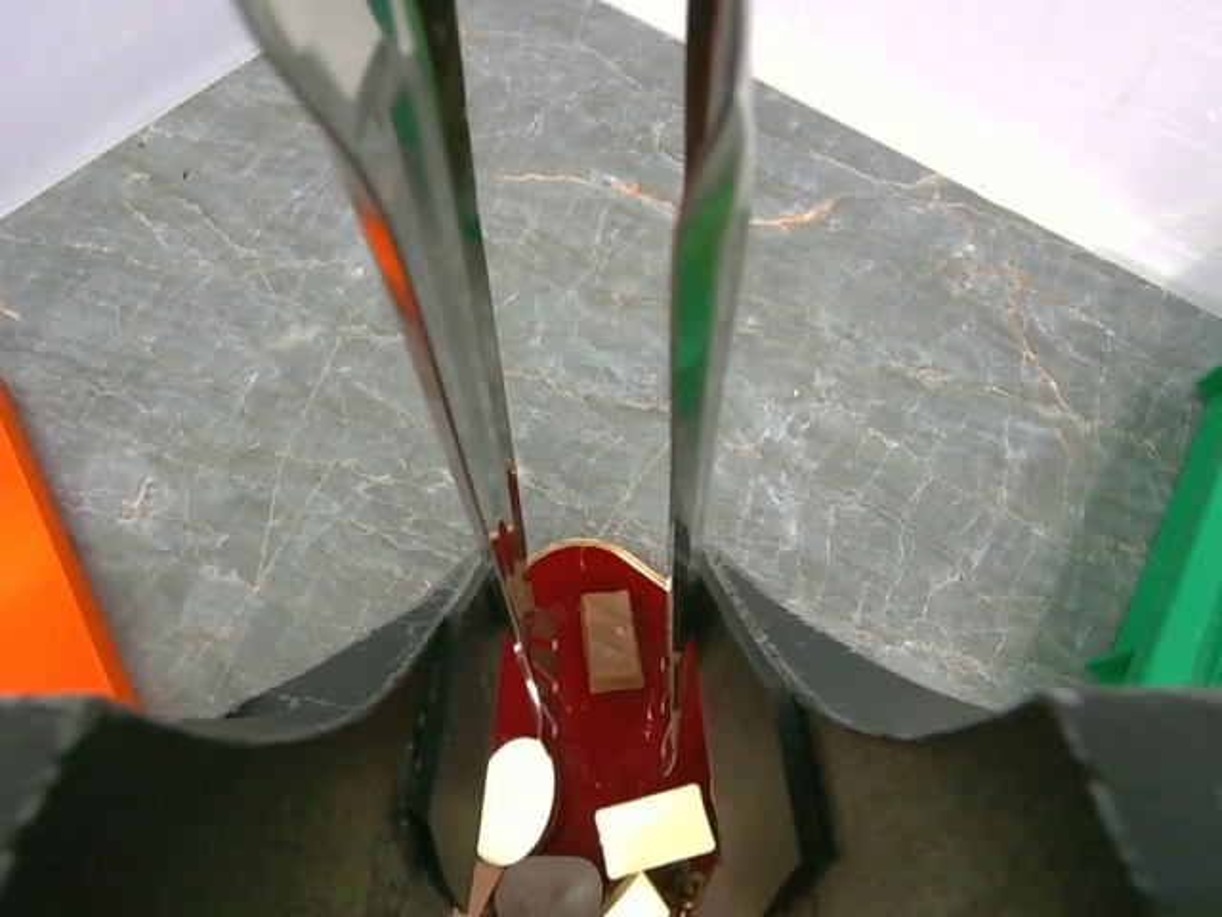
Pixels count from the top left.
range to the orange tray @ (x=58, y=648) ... 29.3 cm
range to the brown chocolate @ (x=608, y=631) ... 27.8 cm
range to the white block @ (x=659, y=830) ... 24.6 cm
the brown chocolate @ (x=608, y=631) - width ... 1.8 cm
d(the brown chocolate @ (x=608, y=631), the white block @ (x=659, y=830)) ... 6.9 cm
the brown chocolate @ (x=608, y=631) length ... 3.5 cm
